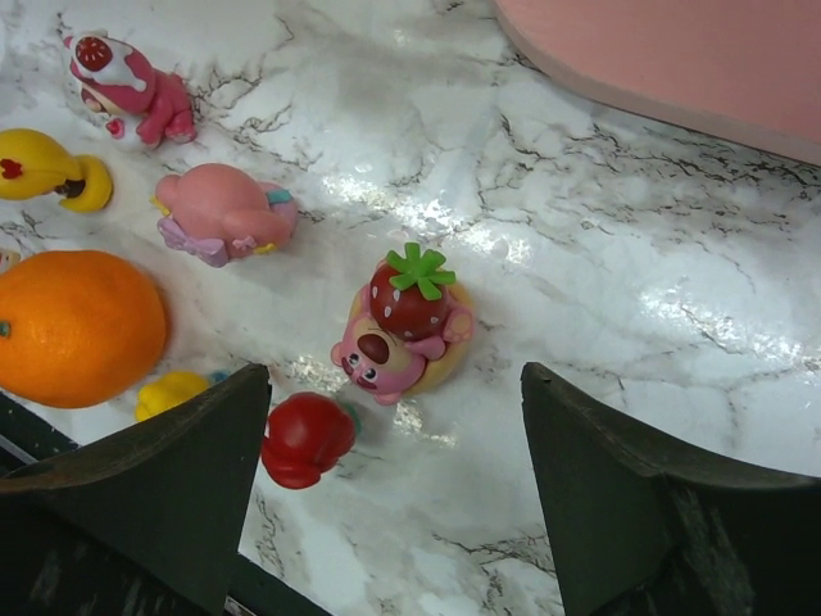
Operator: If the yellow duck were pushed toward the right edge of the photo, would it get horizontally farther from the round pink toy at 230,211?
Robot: No
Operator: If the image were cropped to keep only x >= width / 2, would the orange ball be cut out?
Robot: Yes
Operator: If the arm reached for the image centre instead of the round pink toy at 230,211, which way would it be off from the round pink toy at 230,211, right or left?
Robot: Right
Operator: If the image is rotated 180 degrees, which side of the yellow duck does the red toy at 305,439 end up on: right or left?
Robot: Left
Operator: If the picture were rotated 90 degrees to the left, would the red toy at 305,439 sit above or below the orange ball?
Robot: Above
